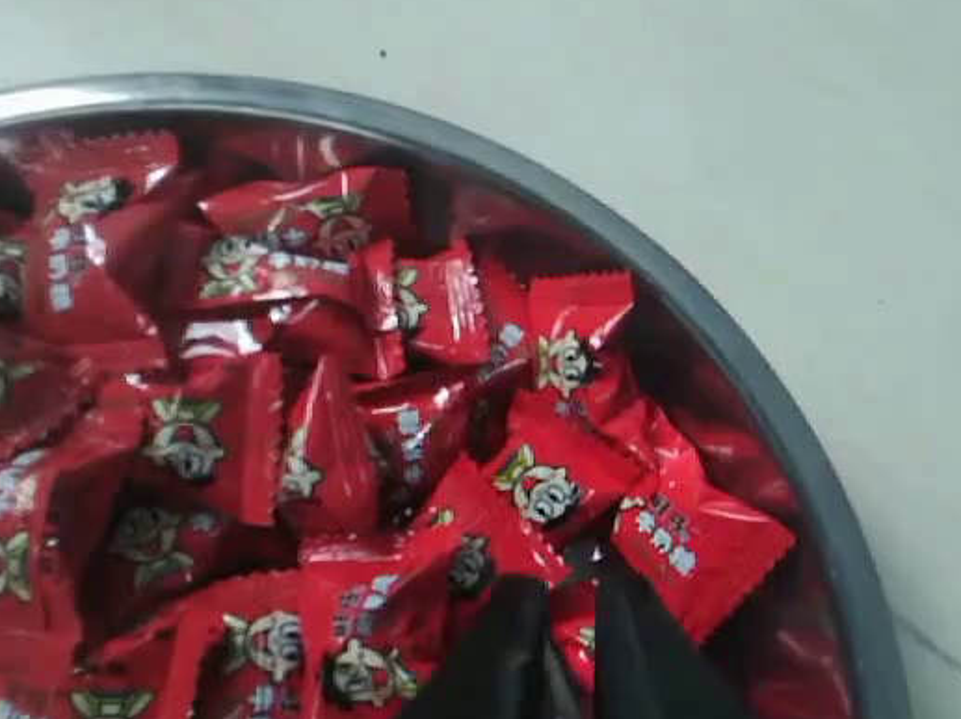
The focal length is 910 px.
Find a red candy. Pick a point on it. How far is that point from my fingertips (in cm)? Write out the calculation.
Where the fingertips would meet: pixel (572, 637), depth ≈ 12.0 cm
Red candy: pixel (329, 470), depth ≈ 15.5 cm
Forward = object depth - fingertip depth = 15.5 - 12.0 = 3.5 cm
Right of the fingertips ≈ -4.1 cm
Down from the fingertips ≈ -1.9 cm
Straight-line distance = √(forward² + right² + down²) = √(3.5² + (-4.1)² + (-1.9)²) = 5.7 cm
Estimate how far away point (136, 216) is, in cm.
15.8
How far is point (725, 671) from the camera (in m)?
0.177
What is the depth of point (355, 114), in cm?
17.7
